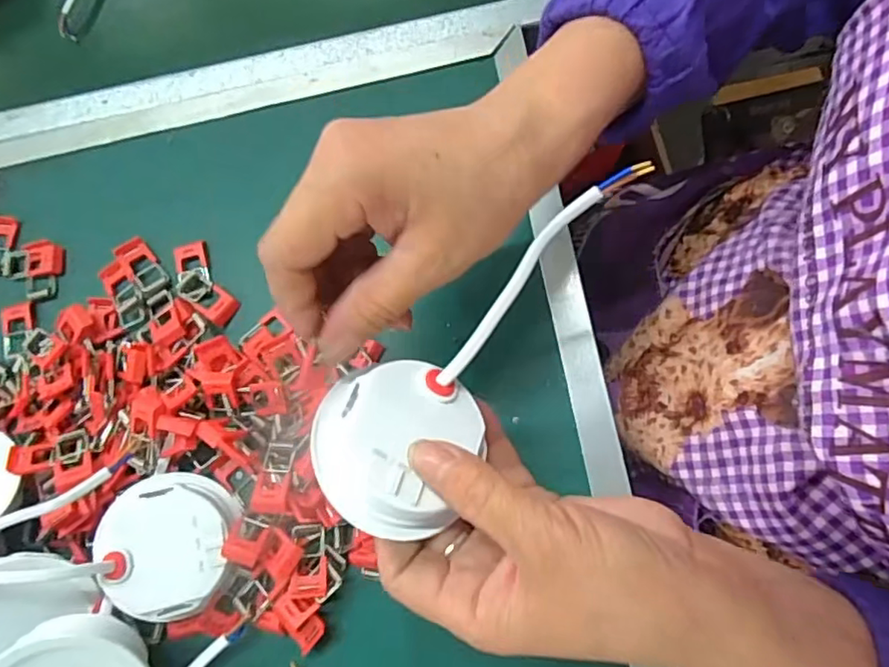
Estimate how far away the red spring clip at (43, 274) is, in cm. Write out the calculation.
Edge pixels: (43, 239), (43, 301)
Physical size ≈ 3.8 cm
Size in pixels = 301 − 239 = 62 px
Focal length ≈ 590 px
Depth = focal length × physical size / size in pixels = 590 × 3.8 / 62 = 36.2 cm
